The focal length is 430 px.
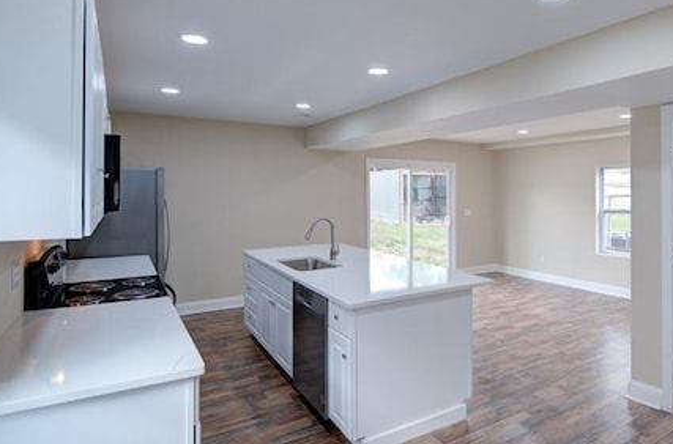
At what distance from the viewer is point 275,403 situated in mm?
3218

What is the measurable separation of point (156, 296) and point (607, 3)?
9.19 feet

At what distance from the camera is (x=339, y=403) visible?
2637 mm

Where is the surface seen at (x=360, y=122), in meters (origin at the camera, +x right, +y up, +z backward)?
(0.28, 1.09, -4.64)

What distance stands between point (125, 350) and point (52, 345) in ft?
1.08

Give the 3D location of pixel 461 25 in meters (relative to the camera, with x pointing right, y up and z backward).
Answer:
(0.69, 1.07, -2.26)

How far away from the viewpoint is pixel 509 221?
297 inches

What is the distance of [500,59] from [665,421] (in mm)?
2619

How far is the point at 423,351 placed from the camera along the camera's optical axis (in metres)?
2.68

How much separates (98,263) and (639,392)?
4332 millimetres

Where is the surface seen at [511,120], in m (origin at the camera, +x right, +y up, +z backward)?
(1.45, 0.84, -3.40)

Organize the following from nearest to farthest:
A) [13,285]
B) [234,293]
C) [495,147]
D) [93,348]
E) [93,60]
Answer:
[93,60] < [93,348] < [13,285] < [234,293] < [495,147]

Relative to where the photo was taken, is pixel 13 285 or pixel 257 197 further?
pixel 257 197

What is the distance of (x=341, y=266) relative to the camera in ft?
11.4

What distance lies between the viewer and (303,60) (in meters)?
2.97

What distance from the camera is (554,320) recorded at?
4890 mm

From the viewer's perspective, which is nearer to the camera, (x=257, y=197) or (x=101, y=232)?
(x=101, y=232)

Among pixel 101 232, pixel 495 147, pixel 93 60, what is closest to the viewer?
pixel 93 60

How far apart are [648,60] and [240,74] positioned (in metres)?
2.71

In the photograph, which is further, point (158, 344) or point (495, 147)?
point (495, 147)

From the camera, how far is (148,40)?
2699mm

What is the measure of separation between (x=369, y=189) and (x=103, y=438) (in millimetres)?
5508

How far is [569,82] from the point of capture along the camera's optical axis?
7.76 ft
